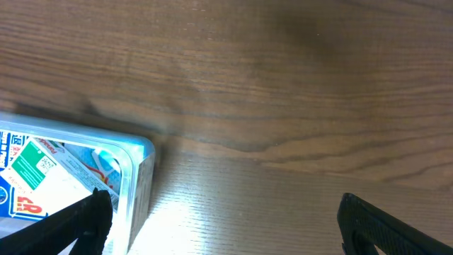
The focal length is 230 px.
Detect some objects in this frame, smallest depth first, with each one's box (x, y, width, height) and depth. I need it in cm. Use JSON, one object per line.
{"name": "clear plastic container", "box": [0, 112, 155, 143], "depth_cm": 22.5}
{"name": "blue packet", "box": [64, 143, 57, 51], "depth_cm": 23.7}

